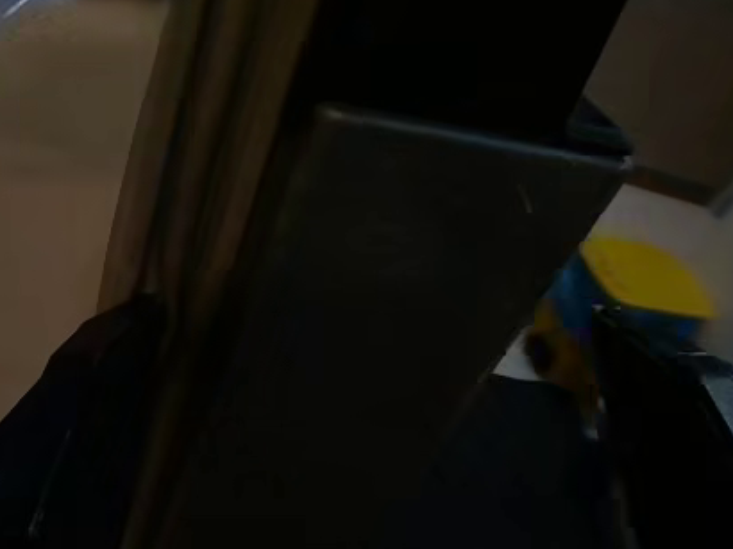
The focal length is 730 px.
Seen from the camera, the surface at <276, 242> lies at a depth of 8 cm.
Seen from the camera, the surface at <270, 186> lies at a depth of 8 cm.
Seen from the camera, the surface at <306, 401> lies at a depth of 10 cm.
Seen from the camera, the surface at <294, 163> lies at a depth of 8 cm.
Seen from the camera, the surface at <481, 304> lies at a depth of 10 cm.
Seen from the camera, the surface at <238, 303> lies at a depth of 9 cm.
